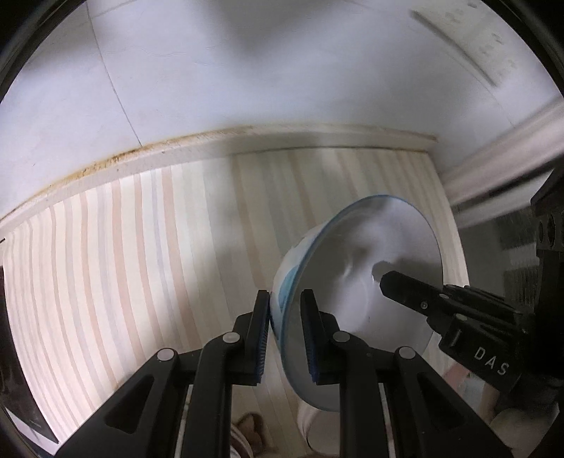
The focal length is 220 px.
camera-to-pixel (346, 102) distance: 254 mm
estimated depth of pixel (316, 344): 75 mm
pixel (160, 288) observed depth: 221 mm
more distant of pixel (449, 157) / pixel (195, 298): pixel (449, 157)
